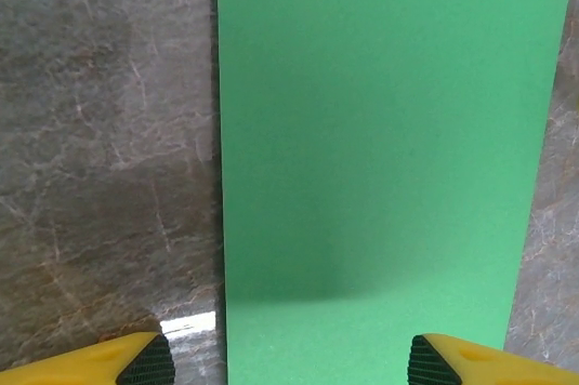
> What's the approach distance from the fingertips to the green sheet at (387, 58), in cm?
3.7 centimeters
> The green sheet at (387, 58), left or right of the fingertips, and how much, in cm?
2.3 centimeters right
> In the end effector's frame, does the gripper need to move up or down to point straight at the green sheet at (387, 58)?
up
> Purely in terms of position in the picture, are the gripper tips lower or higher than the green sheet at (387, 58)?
lower
